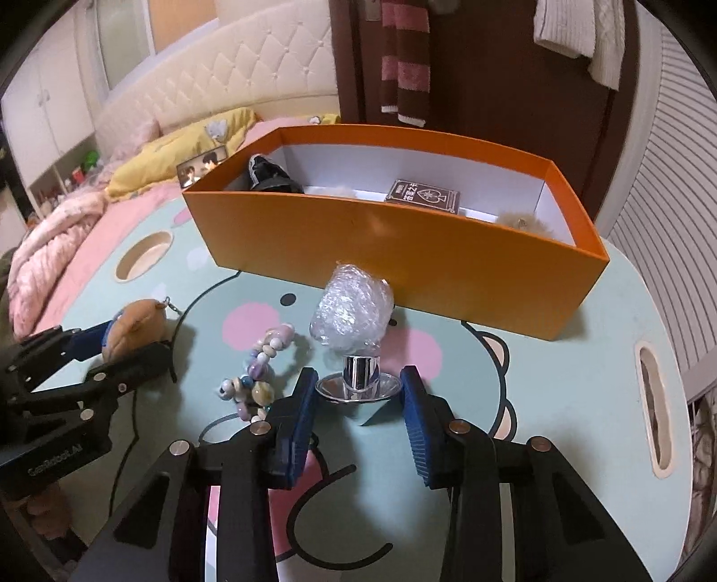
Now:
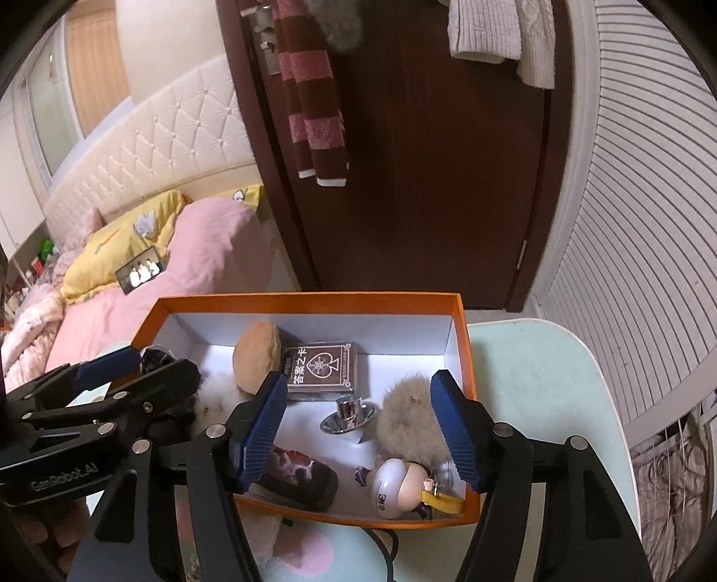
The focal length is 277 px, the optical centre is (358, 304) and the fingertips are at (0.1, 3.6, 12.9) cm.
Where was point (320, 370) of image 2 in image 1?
[429, 197]
